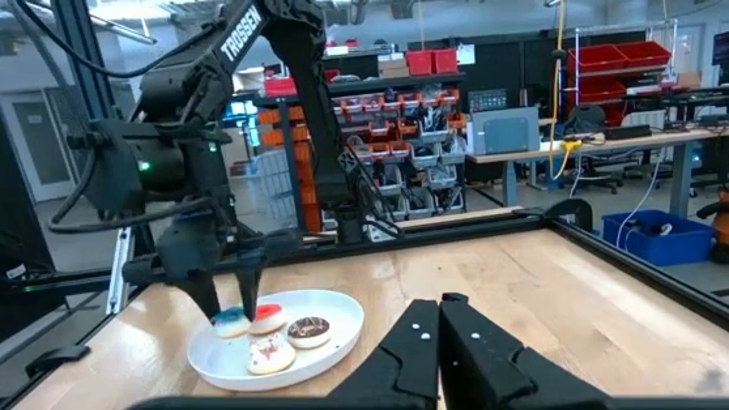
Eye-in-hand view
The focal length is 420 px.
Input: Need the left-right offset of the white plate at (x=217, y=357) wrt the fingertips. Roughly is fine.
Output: 20 cm to the left
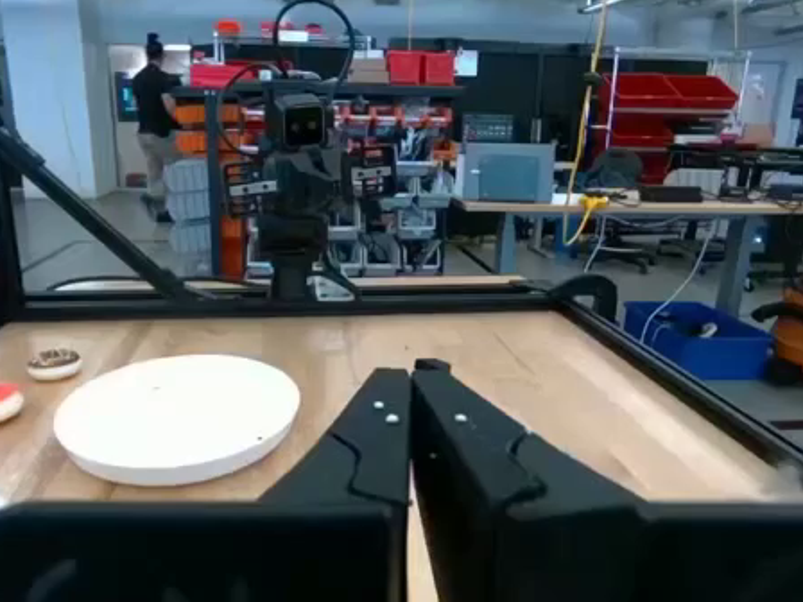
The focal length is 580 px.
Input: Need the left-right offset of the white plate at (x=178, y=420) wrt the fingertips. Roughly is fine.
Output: 15 cm to the left
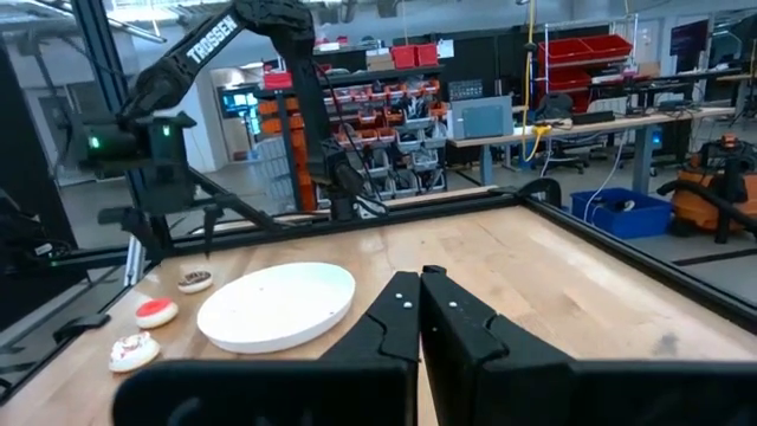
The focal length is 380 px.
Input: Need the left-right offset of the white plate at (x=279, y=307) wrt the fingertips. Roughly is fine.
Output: 14 cm to the left
